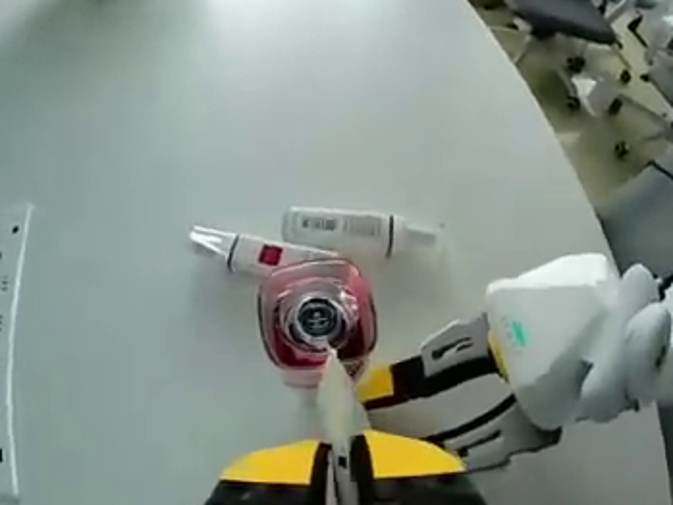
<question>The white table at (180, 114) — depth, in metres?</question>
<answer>0.391 m</answer>
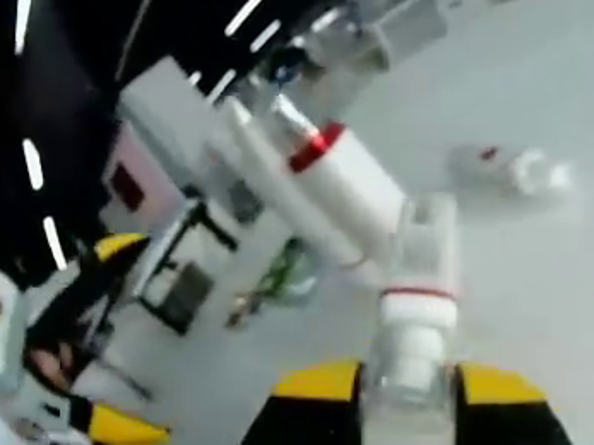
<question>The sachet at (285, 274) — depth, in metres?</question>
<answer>0.462 m</answer>
